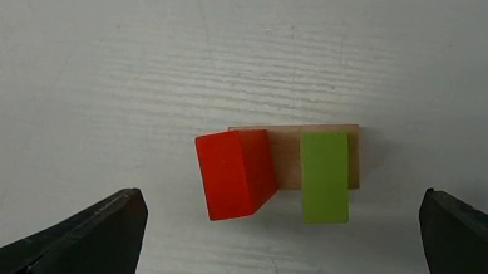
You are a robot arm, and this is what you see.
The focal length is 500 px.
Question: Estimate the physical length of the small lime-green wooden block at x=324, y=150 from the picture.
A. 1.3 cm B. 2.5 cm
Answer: B.

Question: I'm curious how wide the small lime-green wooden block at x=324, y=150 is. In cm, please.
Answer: 1.2 cm

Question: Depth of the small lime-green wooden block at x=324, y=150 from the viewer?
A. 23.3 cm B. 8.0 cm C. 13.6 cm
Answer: C.

